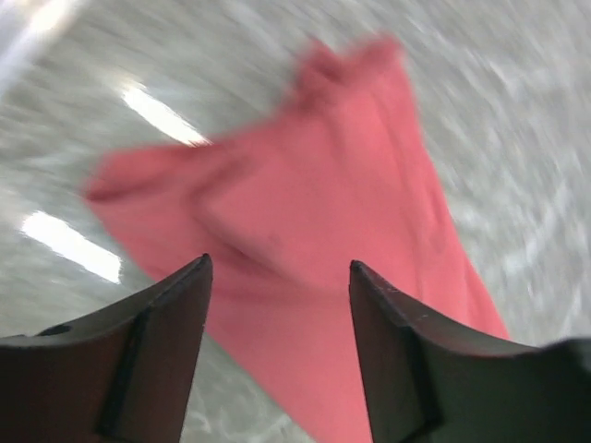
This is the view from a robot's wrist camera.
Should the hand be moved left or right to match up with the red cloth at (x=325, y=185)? Right.
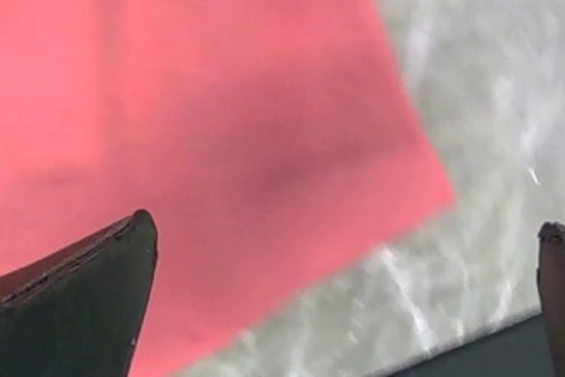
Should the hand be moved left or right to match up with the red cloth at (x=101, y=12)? Left.
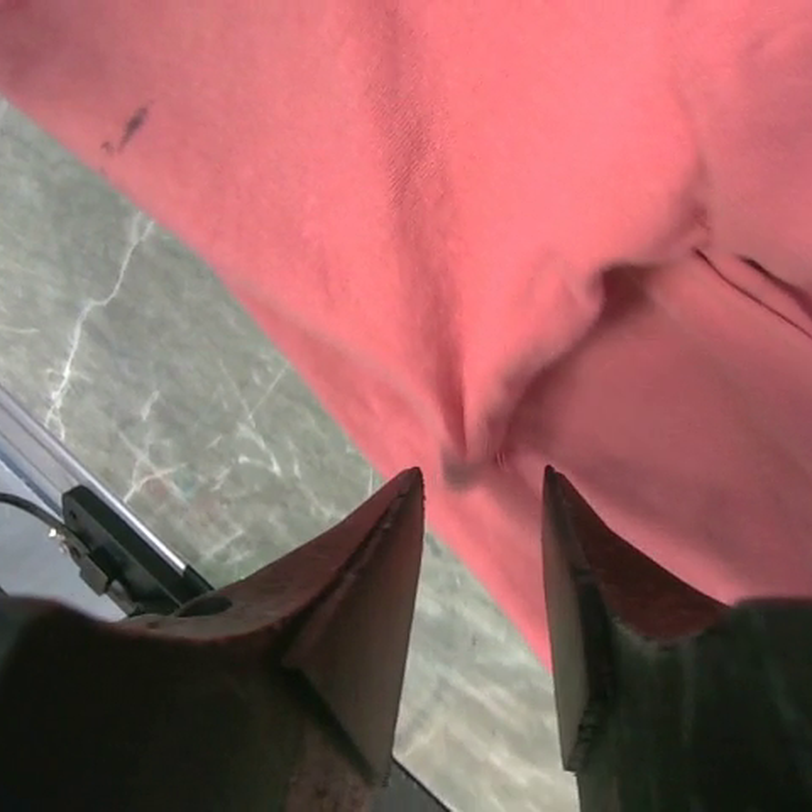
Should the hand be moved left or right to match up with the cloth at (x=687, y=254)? Right.
